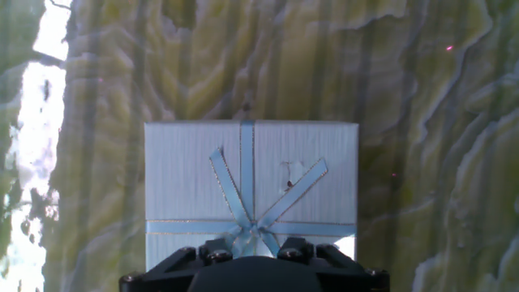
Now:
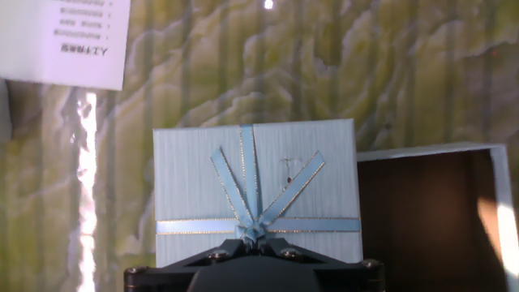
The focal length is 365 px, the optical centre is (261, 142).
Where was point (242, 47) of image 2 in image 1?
out of view
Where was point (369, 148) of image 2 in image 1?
hidden
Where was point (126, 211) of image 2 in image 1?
out of view
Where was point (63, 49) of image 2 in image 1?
out of view
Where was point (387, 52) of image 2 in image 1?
[250, 17]
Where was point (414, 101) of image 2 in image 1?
[279, 80]
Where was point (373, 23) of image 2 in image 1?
out of view
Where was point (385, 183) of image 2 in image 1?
hidden
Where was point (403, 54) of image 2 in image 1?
[269, 22]
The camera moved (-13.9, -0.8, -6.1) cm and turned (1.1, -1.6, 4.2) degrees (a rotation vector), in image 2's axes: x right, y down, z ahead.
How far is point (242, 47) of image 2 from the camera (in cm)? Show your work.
In image 1: out of view, so can't triangulate
Depth: about 38.5 cm
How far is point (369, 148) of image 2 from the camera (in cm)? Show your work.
In image 1: hidden, so can't triangulate
Depth: about 38.7 cm
